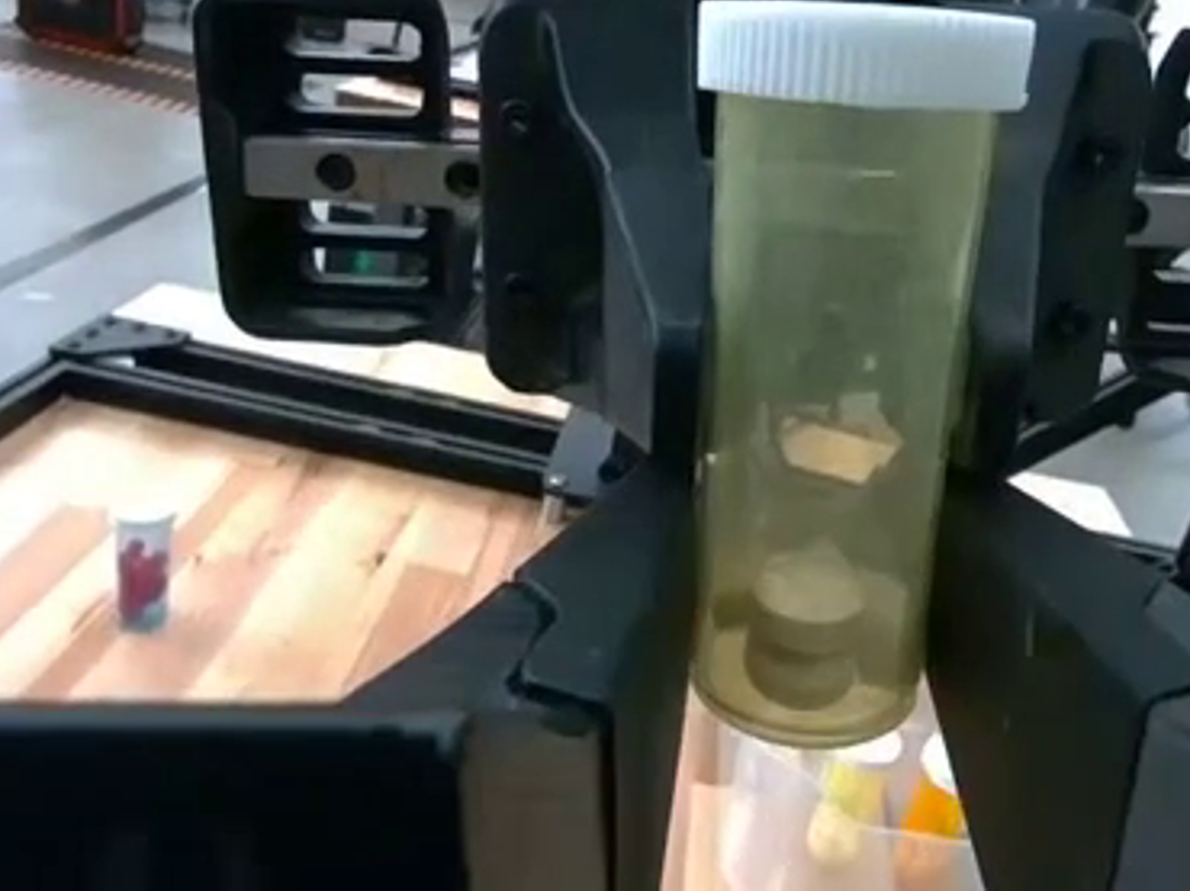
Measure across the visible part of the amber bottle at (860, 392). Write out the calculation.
Physical size ≈ 6.3 cm
Edges: (857, 745), (865, 5)
Apparent size = √((865 − 857)² + (745 − 5)²) = 740 px
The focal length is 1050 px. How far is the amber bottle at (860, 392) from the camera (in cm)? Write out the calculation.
Distance = focal length × physical size ÷ apparent size = 1050 × 6.3 ÷ 740 = 8.9 cm
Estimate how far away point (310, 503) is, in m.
0.591
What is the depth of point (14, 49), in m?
4.423
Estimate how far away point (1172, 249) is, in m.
0.167
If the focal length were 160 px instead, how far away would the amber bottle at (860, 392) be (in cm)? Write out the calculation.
Distance = focal length × physical size ÷ apparent size = 160 × 6.3 ÷ 740 = 1.4 cm
